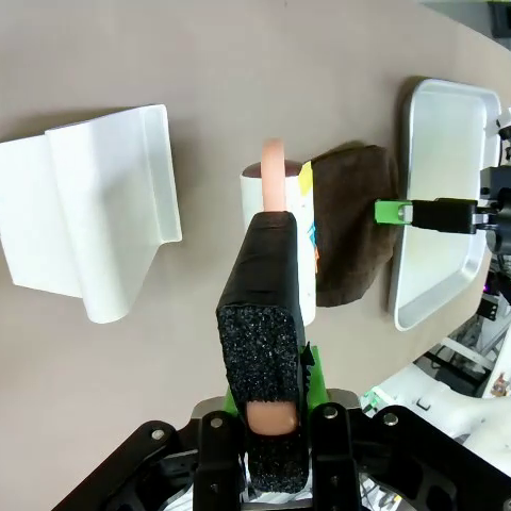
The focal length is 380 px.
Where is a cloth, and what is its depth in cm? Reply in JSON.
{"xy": [355, 175], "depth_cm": 38.7}
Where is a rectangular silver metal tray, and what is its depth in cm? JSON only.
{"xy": [451, 141], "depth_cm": 51.0}
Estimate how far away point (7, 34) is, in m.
0.181
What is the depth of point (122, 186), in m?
0.210
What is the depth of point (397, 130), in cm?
42.7
